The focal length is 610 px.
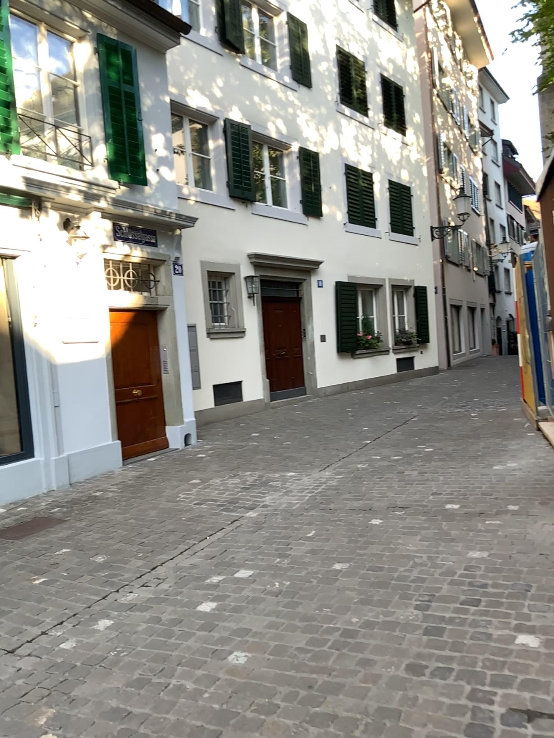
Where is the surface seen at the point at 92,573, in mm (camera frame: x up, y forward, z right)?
(-1334, 3852, -1149)

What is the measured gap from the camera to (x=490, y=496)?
461cm

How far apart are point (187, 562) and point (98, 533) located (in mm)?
1133

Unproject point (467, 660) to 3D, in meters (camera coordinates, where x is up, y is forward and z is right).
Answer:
(-1.18, 2.42, 0.75)

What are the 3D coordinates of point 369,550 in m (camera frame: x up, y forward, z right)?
(-1.16, 3.76, 0.57)

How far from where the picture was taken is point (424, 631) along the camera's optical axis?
2.69 m

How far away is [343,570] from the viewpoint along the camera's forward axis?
11.4 feet

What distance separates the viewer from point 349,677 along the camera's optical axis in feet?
7.86

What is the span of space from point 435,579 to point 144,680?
1.55 metres

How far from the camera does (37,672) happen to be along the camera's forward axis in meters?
2.69

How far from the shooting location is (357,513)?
4.55 m

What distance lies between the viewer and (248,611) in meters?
3.09

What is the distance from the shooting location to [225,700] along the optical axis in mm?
2320

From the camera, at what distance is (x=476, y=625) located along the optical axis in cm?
268
